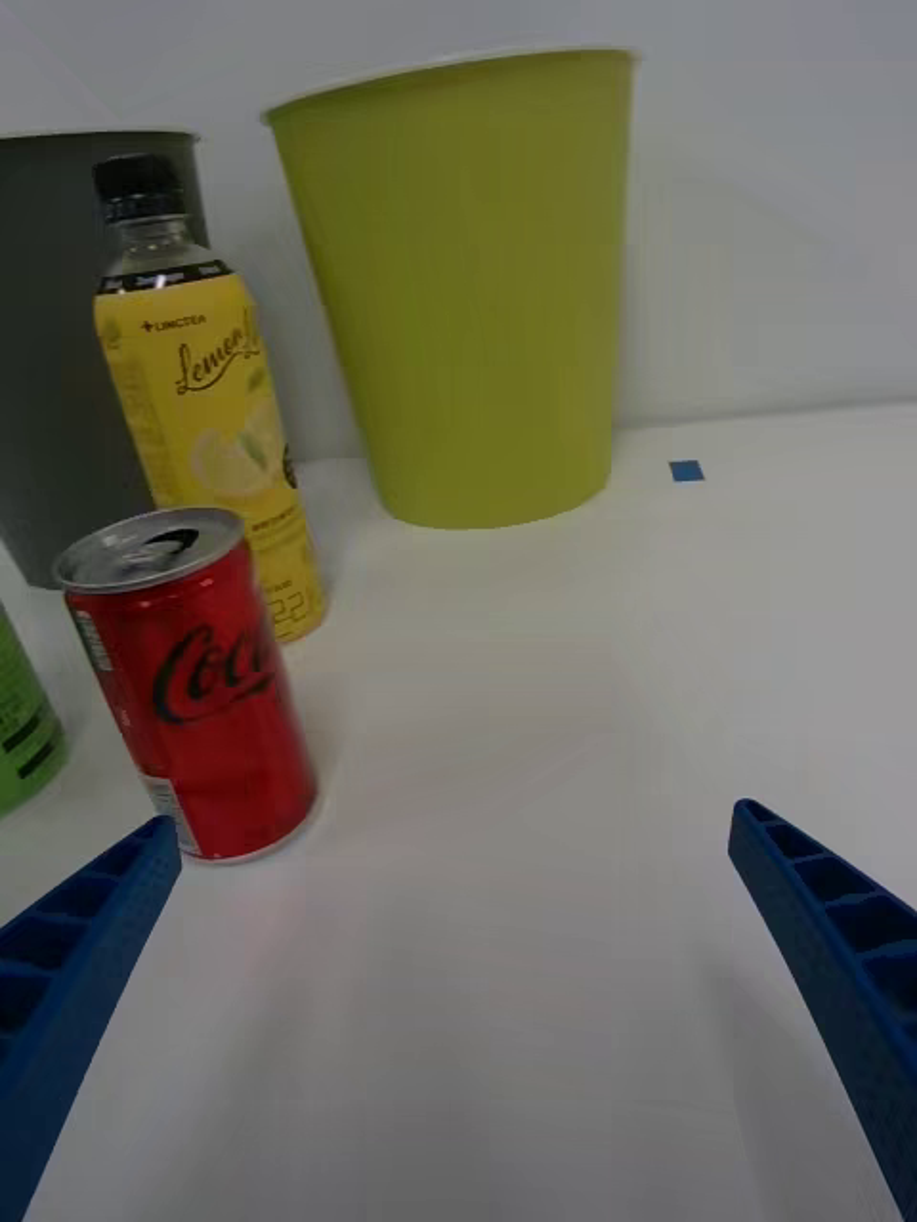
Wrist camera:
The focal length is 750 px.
Is the yellow bottle or is the gray bin @ column 58, row 363 the farther one from the camera? gray bin
How long is the red can in reality (centimeters)? Just the number. 11.1
Any idea how wide the red can is (centimeters)? Just the number. 4.9
Estimate the real-world distance between the light green bin @ column 478, row 287 and the red can @ column 188, row 688. Answer in centimeters. Just the number. 27.0
